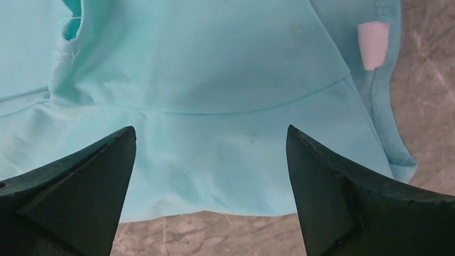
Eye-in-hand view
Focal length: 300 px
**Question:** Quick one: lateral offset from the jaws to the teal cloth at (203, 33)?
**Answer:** Left: 0.6 centimeters.

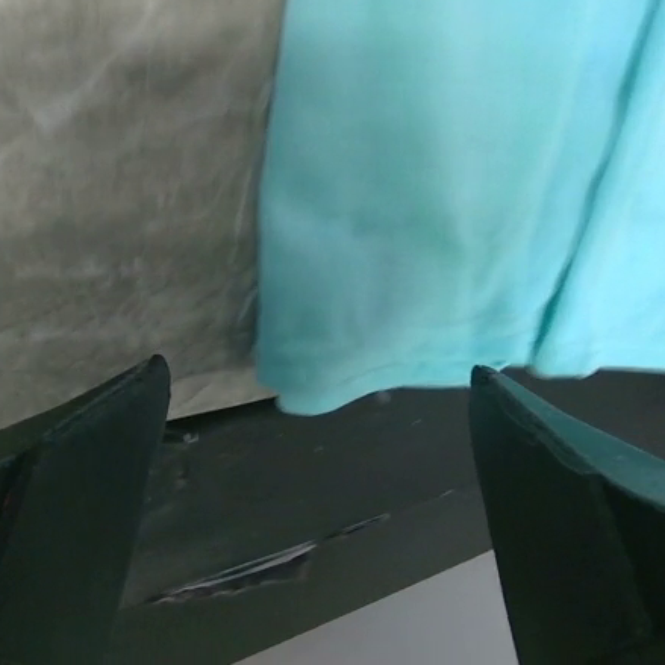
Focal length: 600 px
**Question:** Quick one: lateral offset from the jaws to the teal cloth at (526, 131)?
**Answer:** Right: 6.8 centimeters.

